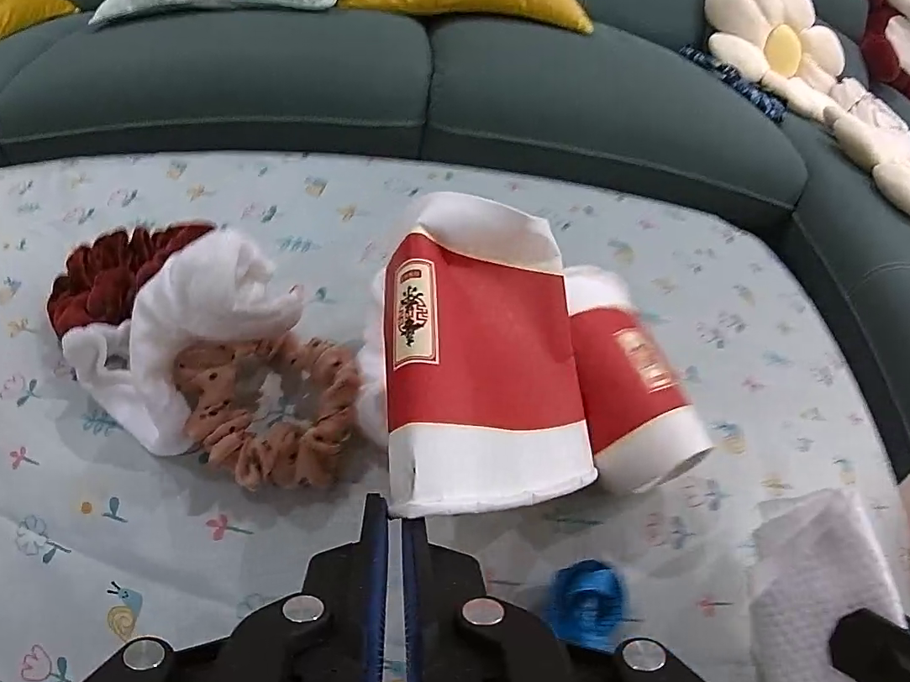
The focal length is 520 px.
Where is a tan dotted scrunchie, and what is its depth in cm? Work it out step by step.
Position in the image: (291, 455)
Endpoints: (191, 416), (353, 408)
Size in the image = √((353 - 191)² + (416 - 408)²) = 162 px
True size ≈ 5.9 cm
Depth = focal length × true size / size in the image = 520 × 5.9 / 162 = 18.9 cm
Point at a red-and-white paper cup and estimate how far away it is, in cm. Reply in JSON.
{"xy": [487, 428], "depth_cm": 11.9}
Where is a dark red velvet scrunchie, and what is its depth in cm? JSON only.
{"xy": [109, 269], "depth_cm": 20.7}
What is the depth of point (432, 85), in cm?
63.2
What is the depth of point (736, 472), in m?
0.207
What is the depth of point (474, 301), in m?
0.130
